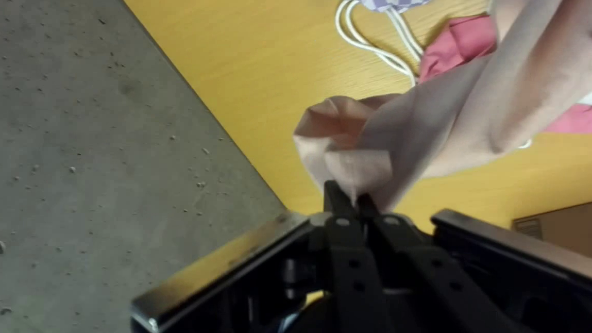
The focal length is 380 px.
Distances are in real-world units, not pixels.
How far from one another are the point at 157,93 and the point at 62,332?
375 millimetres

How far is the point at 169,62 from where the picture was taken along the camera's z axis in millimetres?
657

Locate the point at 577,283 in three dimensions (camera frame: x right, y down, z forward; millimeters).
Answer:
(69, 29, 96)

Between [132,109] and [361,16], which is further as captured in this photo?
[132,109]

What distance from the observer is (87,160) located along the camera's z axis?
1.686 feet

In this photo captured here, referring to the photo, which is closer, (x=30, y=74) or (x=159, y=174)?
(x=30, y=74)

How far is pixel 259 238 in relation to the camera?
0.378 feet

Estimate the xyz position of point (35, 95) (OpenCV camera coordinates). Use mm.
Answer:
(-335, -92, 473)

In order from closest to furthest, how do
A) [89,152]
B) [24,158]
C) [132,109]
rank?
1. [24,158]
2. [89,152]
3. [132,109]

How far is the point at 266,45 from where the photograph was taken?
57.9 cm

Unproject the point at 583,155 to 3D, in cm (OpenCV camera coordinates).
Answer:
(41.4, -1.5, 56.1)

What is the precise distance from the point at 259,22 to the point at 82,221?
0.373 m

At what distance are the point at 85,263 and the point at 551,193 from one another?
0.707m

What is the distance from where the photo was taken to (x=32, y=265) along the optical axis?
0.438m

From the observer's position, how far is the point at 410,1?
1.479ft

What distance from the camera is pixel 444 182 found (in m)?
0.673

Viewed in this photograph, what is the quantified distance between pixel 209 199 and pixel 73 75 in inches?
11.53

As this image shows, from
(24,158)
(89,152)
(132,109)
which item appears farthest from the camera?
(132,109)

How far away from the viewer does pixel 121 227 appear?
0.538 metres

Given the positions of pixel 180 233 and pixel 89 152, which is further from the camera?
pixel 180 233

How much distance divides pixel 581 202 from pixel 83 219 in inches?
29.51

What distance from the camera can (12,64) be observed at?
0.457 metres

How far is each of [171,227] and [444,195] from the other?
1.584ft
